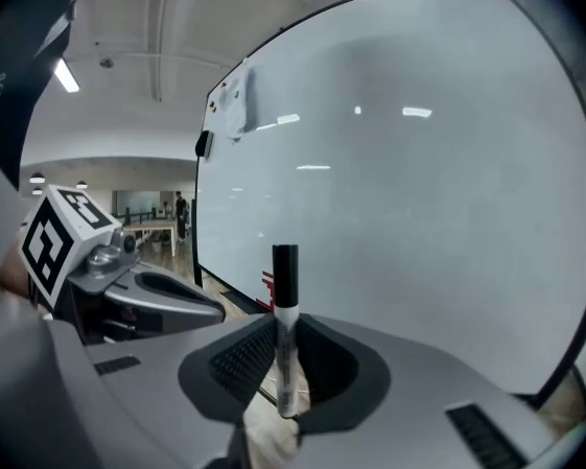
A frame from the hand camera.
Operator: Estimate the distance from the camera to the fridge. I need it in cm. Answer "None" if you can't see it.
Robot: None
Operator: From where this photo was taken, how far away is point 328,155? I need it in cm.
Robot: ~26.9 cm
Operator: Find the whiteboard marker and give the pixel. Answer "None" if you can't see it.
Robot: 285,283
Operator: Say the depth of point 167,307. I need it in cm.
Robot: ~9.0 cm
